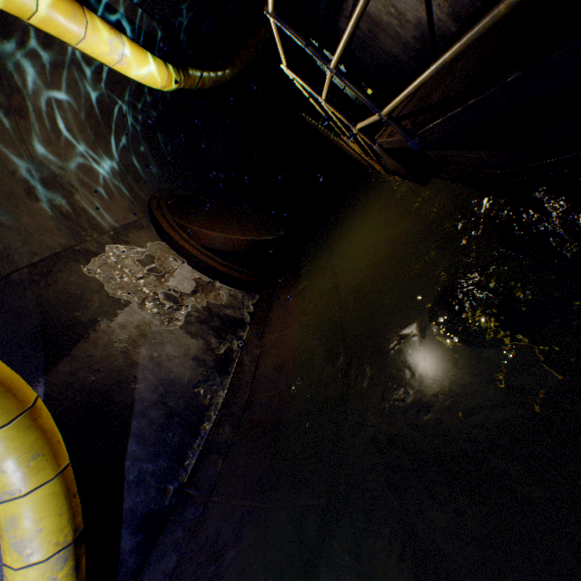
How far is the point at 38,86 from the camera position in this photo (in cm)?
359

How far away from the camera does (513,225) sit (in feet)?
6.00

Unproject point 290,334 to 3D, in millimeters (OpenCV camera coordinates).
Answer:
(7, 644, 4250)

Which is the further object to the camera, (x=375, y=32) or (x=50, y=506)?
(x=375, y=32)

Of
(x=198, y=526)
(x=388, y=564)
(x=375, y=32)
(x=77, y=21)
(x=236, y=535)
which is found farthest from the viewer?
(x=375, y=32)

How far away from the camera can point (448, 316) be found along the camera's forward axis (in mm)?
1959

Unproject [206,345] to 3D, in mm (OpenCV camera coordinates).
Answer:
(-1138, 744, 3936)

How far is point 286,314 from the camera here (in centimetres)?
490

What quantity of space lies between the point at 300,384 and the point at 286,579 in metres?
1.57

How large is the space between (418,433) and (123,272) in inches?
153

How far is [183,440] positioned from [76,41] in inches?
172

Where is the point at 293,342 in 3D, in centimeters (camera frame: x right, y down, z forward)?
(4, 72, 402)

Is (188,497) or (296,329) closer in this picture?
(188,497)

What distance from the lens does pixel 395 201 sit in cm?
456

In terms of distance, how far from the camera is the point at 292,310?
4910 millimetres

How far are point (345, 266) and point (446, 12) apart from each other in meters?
3.15

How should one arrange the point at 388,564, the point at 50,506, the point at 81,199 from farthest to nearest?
the point at 81,199
the point at 50,506
the point at 388,564

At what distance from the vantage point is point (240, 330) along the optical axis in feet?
15.2

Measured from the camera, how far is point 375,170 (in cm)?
634

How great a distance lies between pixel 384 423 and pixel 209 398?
2.09 m

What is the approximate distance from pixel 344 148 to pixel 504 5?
5.92m

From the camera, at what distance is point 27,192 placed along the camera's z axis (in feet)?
11.1
